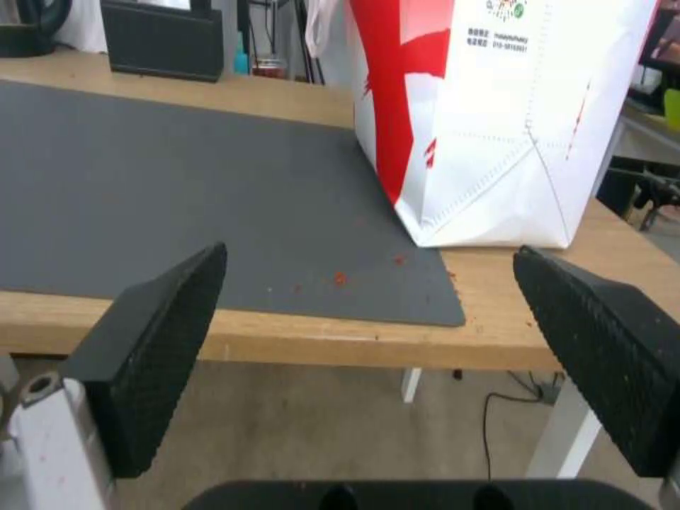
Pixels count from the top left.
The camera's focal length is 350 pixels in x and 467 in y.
**I want to know how far the spot at pixel [52, 413] is from the camera.
(1) 6.0 cm (2) 3.1 cm**
(1)

**What is the depth value of the spot at pixel [125, 101]?
(1) 147.1 cm (2) 104.0 cm (3) 52.0 cm (4) 73.5 cm**
(3)

**How far off is the spot at pixel [671, 352] from whoever took this picture?
(1) 3.8 cm (2) 13.1 cm (3) 7.0 cm**
(3)

**Calculate the distance from the spot at pixel [457, 103] to the spot at pixel [160, 462].
(1) 162.5 cm (2) 104.9 cm (3) 251.7 cm**
(2)

**depth of the spot at pixel [160, 462]
(1) 23.5 cm (2) 94.9 cm (3) 47.2 cm**
(2)

**For this image, determine the depth of the spot at pixel [217, 422].
(1) 161.3 cm (2) 105.3 cm (3) 68.8 cm**
(2)

**Say how far the spot at pixel [300, 133] is from the spot at pixel [125, 101].
(1) 13.3 cm (2) 27.6 cm**
(2)

**How far into the scene is the spot at pixel [457, 103], counting from the camera?
(1) 6.3 cm (2) 13.5 cm (3) 29.1 cm**
(3)

